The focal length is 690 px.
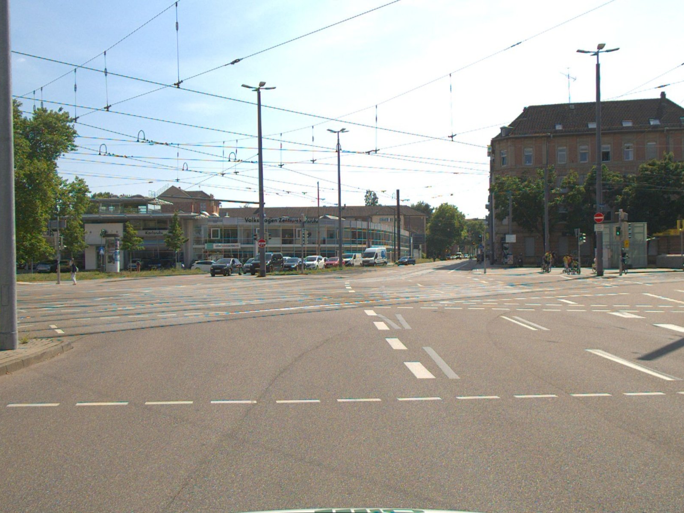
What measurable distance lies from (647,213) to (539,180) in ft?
40.7

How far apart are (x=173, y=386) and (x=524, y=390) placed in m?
4.27

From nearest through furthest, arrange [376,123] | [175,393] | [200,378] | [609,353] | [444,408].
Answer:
[444,408]
[175,393]
[200,378]
[609,353]
[376,123]

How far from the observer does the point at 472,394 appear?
8157 millimetres

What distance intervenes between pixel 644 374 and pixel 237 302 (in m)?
15.3

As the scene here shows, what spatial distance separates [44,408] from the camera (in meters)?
7.15

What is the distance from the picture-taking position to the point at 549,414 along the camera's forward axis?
7081 mm

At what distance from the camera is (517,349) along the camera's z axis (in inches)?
475

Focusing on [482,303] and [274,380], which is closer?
[274,380]

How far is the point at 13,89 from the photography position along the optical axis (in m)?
10.6

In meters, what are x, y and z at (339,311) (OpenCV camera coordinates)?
(-0.06, 1.43, 19.01)

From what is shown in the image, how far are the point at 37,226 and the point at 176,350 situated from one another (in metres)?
61.8

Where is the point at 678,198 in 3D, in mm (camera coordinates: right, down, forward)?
(36237, -6018, 74907)

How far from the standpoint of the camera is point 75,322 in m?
16.5

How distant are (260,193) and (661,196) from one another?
1817 inches

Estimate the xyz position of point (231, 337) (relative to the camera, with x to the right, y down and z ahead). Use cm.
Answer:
(-217, 152, 1358)

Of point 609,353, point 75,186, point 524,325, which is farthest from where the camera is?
point 75,186

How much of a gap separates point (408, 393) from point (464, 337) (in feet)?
19.2

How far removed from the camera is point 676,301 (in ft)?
75.9

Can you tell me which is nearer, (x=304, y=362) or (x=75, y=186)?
(x=304, y=362)

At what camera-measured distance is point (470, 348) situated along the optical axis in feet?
39.7

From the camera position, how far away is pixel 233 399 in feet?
25.3
